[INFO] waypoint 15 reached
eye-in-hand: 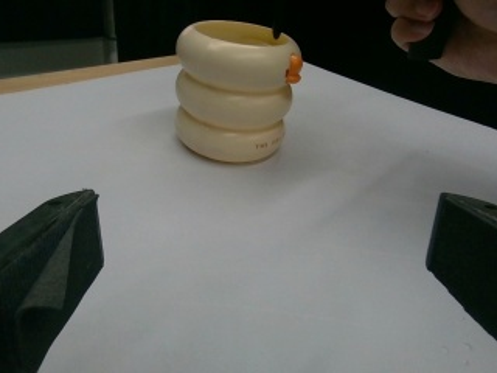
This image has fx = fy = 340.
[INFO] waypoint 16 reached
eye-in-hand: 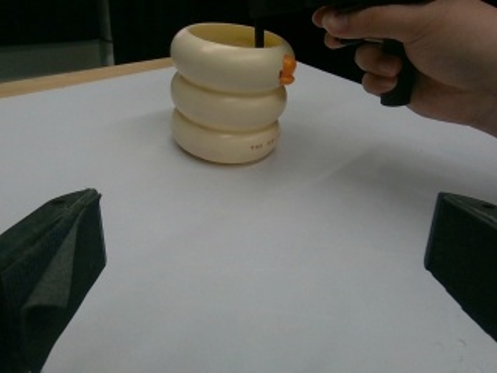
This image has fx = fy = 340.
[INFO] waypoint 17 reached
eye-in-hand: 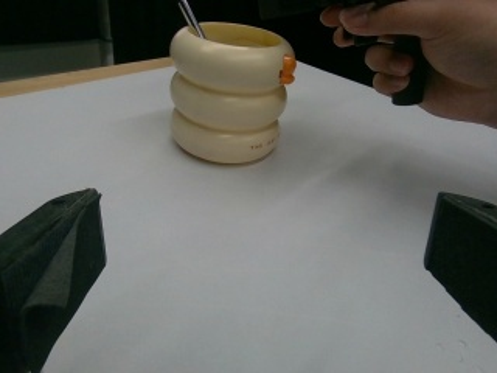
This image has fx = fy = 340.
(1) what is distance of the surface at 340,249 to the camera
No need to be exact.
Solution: approx. 9 in
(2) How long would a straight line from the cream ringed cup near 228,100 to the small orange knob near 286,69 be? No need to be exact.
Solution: approx. 2 in
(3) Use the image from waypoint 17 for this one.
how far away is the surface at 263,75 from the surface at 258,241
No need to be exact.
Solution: approx. 5 in
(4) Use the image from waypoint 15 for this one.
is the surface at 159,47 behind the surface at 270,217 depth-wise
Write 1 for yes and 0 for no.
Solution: 1
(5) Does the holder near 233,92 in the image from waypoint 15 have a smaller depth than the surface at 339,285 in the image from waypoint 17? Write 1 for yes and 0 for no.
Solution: 0
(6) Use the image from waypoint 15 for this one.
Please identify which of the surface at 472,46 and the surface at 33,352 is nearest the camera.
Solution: the surface at 33,352
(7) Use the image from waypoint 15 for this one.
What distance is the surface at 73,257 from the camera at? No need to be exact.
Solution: approx. 3 in
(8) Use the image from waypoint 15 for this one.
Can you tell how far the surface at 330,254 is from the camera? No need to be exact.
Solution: approx. 9 in
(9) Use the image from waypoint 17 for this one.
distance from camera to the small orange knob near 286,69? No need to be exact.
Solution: approx. 10 in
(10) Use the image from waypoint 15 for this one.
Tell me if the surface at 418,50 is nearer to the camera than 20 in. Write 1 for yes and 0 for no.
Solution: 1
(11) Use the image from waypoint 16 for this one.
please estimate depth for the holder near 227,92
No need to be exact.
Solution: approx. 10 in
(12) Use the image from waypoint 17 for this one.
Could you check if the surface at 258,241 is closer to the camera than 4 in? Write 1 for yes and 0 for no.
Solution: 0
